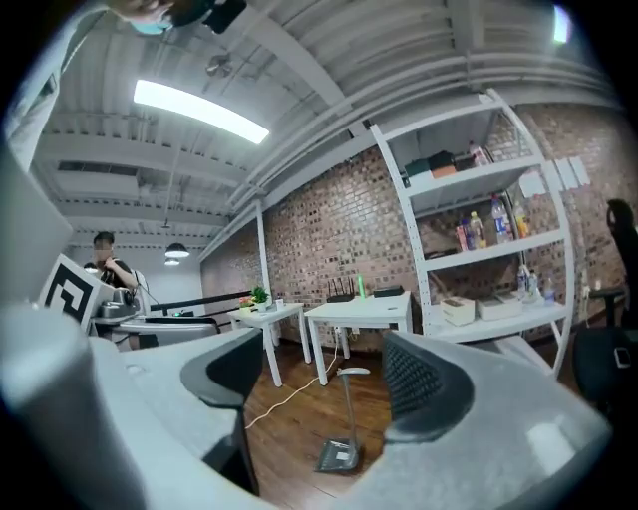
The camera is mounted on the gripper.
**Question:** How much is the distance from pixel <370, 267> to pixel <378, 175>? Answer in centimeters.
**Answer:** 99.3 centimeters

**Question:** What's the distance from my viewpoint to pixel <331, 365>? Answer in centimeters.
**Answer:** 149.7 centimeters

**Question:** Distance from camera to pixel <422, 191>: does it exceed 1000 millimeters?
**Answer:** No

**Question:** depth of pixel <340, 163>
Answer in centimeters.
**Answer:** 170.5 centimeters

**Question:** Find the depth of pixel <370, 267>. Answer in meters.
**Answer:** 1.515 meters

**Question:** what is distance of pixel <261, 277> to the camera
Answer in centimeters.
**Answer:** 260.1 centimeters

